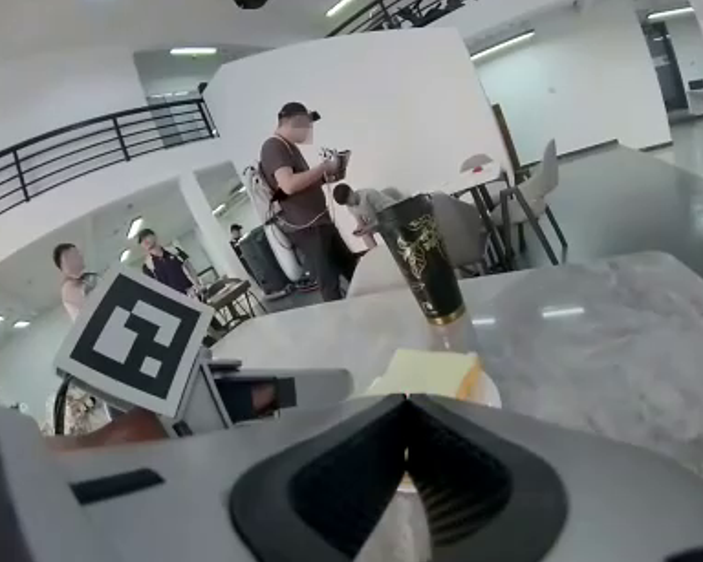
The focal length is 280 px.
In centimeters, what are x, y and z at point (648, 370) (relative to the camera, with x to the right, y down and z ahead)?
(25.8, 8.7, 15.6)

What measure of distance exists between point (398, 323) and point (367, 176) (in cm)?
306.2

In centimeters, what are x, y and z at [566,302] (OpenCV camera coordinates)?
(27.2, 3.2, 28.8)

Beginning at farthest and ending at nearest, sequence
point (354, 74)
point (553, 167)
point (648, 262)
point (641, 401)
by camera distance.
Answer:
point (354, 74) > point (553, 167) > point (648, 262) > point (641, 401)

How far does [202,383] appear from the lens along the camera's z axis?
0.147 m

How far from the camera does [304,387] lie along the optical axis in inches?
7.49

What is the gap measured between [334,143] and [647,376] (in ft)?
11.672

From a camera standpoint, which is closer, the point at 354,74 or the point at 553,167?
the point at 553,167

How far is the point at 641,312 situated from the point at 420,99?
3.049 meters

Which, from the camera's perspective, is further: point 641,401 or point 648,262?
point 648,262

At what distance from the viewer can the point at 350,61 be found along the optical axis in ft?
8.569

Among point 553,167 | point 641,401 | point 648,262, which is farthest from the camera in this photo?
point 553,167

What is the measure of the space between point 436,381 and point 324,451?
0.740 feet

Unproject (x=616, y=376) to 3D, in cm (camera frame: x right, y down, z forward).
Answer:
(23.4, 9.3, 17.6)

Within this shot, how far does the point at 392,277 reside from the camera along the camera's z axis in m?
0.767

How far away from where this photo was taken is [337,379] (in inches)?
8.33

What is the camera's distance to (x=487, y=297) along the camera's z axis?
15.57 inches

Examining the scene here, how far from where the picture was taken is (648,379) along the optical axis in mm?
150

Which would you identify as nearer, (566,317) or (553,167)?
(566,317)

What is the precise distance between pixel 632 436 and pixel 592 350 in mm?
104

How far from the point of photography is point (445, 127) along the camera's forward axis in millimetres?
2537

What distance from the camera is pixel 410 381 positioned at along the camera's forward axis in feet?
0.933

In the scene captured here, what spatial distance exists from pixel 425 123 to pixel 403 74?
593 millimetres
